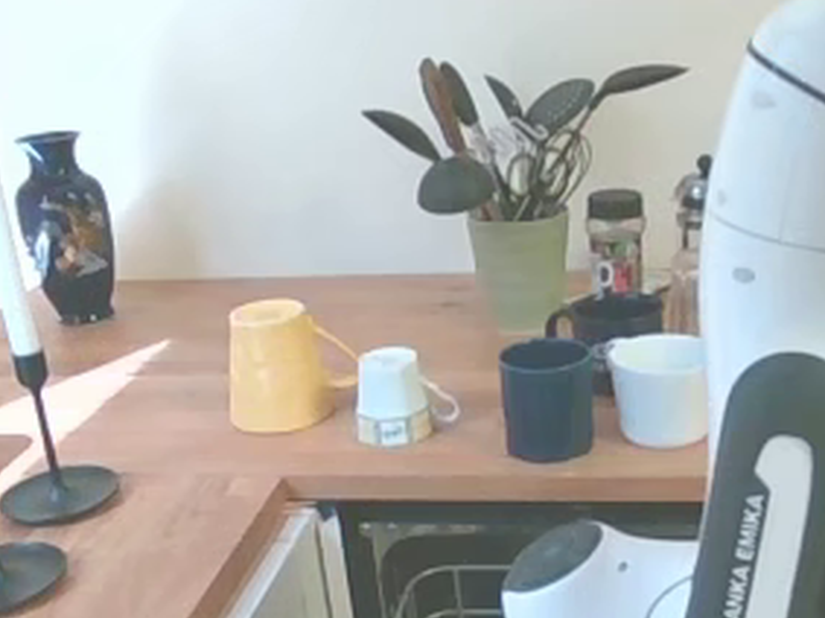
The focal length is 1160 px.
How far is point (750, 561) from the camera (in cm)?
57.2
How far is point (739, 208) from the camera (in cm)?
56.9
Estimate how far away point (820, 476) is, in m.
0.558
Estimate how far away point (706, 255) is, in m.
0.602
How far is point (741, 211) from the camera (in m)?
0.567
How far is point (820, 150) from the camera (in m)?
0.536
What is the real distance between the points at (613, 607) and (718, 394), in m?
0.168
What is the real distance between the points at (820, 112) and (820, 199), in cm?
4.0
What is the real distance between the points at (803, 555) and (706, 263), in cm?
15.7
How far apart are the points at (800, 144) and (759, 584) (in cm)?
21.4
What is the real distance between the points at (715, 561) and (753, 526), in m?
0.027
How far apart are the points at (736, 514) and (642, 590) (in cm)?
13.9
